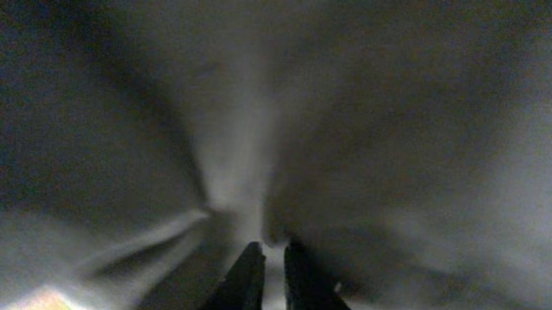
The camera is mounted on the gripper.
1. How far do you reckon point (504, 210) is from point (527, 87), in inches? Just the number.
1.5
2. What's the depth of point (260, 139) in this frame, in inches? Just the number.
4.3
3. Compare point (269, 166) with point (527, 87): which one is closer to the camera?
point (527, 87)
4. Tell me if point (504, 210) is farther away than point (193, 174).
No
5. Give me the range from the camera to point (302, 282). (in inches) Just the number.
2.5
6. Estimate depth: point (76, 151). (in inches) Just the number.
4.9
